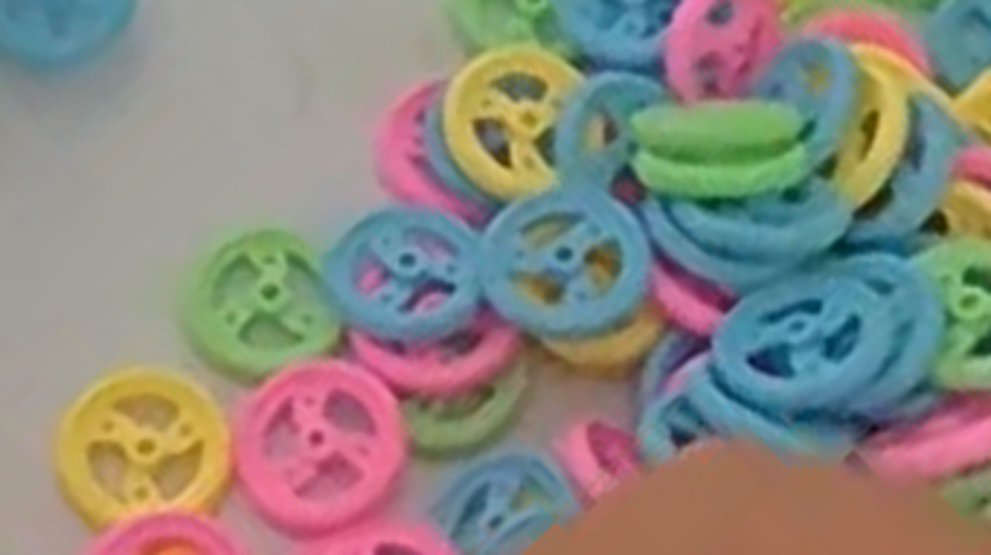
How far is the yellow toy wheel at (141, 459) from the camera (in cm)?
39.0
